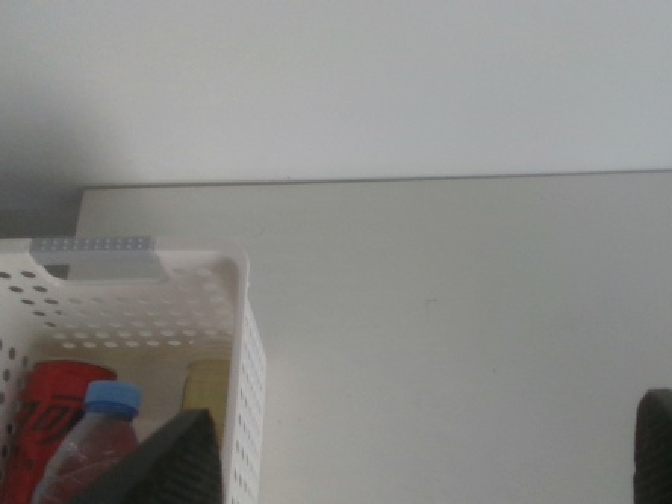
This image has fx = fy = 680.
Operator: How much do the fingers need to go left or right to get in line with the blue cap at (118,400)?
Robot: left 7.4in
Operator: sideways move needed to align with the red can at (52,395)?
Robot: left 9.4in
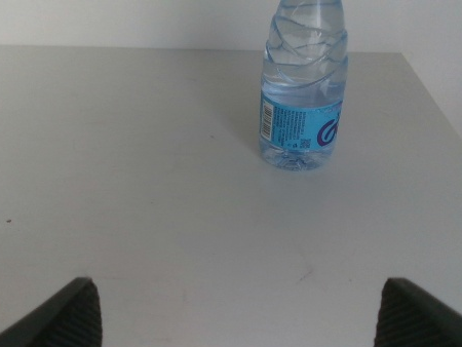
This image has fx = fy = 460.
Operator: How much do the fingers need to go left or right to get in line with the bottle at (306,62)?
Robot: right 2.2in
